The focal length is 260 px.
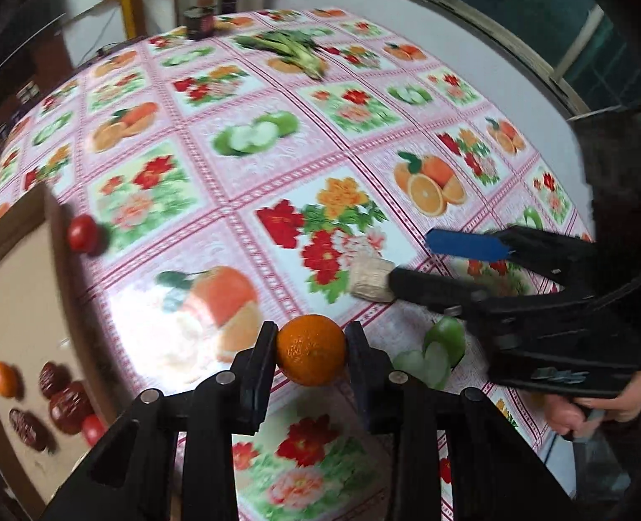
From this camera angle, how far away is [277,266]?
0.583 ft

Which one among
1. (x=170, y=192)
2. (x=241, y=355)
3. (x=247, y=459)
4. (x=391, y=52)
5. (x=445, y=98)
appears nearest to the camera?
(x=241, y=355)

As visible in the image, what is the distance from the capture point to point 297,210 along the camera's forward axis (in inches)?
7.73

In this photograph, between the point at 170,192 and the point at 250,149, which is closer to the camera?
the point at 170,192

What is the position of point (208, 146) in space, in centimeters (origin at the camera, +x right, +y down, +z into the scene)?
(-10.3, -10.6, 20.5)

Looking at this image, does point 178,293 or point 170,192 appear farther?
point 170,192

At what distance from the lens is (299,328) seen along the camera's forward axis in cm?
10.9

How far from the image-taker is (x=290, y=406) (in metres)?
0.146

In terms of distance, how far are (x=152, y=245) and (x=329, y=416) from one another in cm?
17.6

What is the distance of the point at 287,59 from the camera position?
0.282 m

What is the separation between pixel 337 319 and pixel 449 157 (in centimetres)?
23.5

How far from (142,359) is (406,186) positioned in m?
0.261

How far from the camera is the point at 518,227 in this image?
0.475 ft

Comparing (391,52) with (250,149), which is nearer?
(250,149)

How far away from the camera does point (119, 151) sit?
0.187m

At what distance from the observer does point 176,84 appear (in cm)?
23.5

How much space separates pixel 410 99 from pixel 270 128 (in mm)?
214

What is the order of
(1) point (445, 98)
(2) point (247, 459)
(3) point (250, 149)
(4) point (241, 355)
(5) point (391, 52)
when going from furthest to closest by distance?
(5) point (391, 52), (1) point (445, 98), (3) point (250, 149), (2) point (247, 459), (4) point (241, 355)

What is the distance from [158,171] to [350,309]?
200mm

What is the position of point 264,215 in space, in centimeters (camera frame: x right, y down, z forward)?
(-4.2, -3.4, 19.0)

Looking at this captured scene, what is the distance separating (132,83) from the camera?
22.9 cm

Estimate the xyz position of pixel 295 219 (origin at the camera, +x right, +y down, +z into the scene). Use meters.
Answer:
(-0.019, -0.031, 0.193)

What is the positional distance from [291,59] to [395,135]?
0.621 ft
